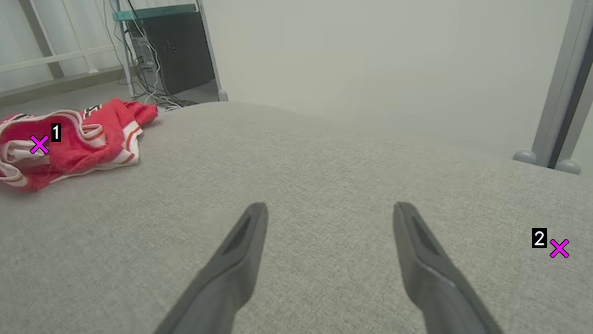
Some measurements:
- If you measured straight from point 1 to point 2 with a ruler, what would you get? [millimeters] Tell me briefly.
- The distance is about 430mm.
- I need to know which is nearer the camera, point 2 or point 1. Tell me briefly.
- Going with point 2.
